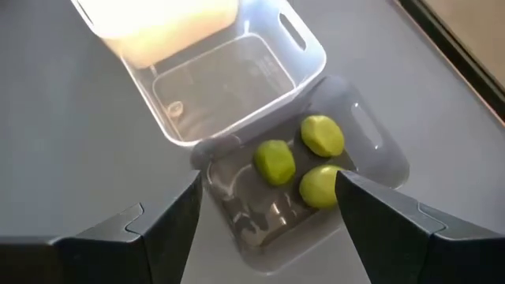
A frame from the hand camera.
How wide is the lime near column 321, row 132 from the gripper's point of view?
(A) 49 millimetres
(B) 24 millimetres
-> (A) 49 millimetres
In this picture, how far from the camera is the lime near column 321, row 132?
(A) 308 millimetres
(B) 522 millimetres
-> (A) 308 millimetres
